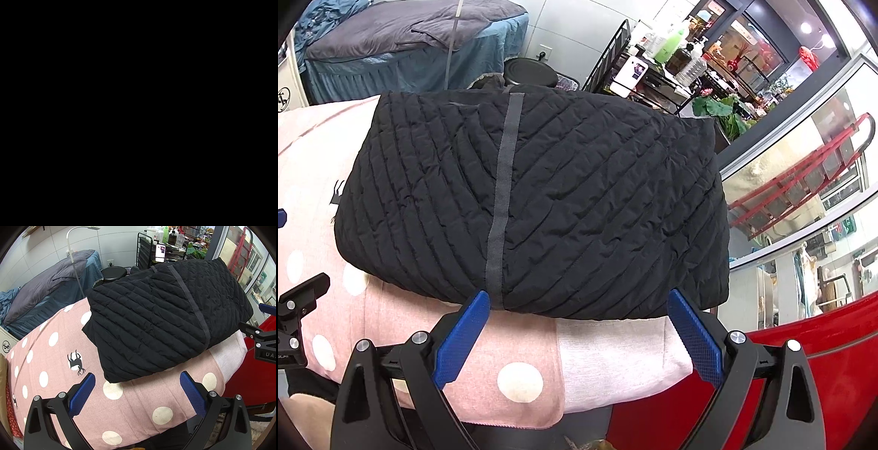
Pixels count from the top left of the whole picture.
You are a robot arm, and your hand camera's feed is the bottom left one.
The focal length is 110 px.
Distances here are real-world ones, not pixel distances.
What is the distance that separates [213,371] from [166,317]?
0.916 feet

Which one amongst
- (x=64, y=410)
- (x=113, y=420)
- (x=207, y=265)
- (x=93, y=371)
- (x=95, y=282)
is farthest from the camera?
(x=95, y=282)

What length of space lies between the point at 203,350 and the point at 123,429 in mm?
337

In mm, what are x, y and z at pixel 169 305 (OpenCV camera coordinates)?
(71, -80, 222)

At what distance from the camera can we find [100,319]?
226 mm

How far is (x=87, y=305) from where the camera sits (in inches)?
18.39

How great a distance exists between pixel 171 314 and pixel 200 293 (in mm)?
99

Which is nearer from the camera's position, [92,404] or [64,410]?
[64,410]

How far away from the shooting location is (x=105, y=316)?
0.23 meters

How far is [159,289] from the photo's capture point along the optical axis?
0.23 m

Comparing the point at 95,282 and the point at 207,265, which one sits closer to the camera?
the point at 207,265

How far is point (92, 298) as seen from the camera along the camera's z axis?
0.23m

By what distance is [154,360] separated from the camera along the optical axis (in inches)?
8.56

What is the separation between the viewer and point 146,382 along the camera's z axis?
315mm

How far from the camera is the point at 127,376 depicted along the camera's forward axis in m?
0.23

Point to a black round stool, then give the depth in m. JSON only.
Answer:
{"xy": [113, 273], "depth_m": 0.959}

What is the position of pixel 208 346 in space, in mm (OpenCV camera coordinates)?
(177, 12, 223)

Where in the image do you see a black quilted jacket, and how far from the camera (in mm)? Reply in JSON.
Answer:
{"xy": [155, 315], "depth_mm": 222}

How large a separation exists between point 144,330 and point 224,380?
1.207 feet

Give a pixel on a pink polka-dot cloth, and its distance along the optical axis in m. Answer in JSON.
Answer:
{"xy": [51, 363], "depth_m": 0.336}
